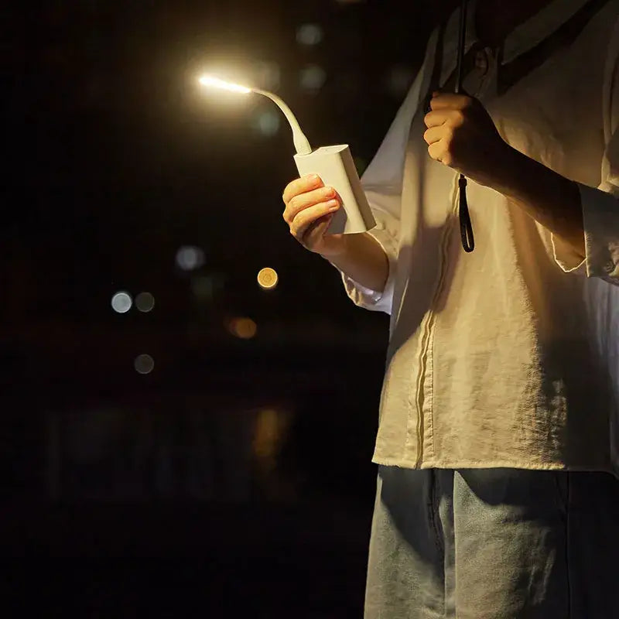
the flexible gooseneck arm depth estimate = 1.30 meters
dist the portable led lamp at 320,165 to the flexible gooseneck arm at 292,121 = 0.08 meters
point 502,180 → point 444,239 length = 0.14 meters
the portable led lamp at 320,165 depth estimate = 1.25 meters
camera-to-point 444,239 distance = 1.26 meters
